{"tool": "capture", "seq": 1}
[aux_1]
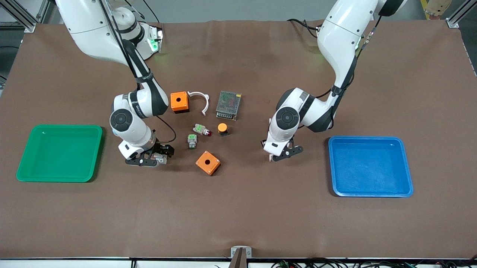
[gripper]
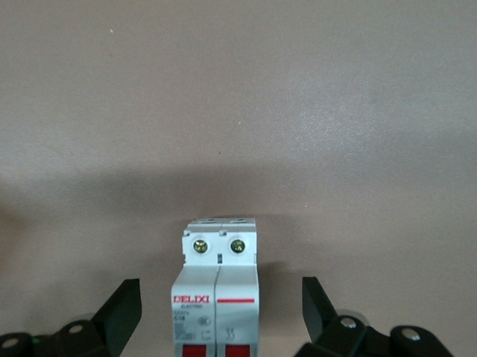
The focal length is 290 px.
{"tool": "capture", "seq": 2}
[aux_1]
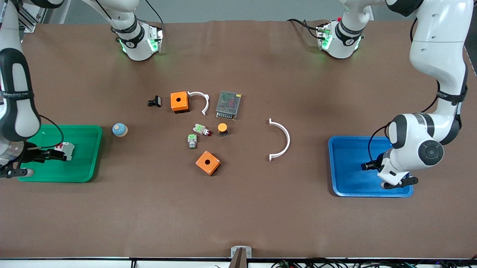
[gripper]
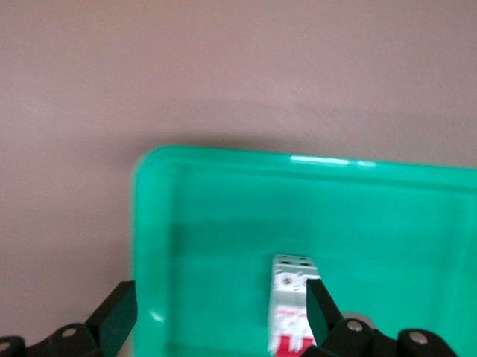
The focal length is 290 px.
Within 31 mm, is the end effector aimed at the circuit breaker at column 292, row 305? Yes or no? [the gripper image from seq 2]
No

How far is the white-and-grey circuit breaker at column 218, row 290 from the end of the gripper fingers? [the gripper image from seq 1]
47 mm

